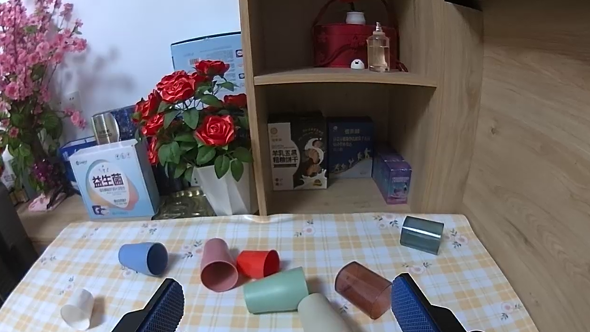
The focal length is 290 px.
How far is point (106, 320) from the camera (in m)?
0.467
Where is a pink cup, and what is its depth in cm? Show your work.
Position in the image: (219, 275)
Edges: (219, 238), (219, 292)
Size in pixels = 292 - 238 = 54 px
Real size ≈ 11.1 cm
Distance from the camera = focal length × real size / size in pixels = 290 × 11.1 / 54 = 59.6 cm
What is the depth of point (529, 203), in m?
0.425
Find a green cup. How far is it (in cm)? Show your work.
Position in the image: (280, 292)
Edges: (245, 302), (307, 286)
Size in pixels = √((307 - 245)² + (302 - 286)²) = 64 px
Real size ≈ 10.6 cm
Distance from the camera = focal length × real size / size in pixels = 290 × 10.6 / 64 = 48.0 cm
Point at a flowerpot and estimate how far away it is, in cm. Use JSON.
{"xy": [227, 196], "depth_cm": 73.2}
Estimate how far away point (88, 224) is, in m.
0.790
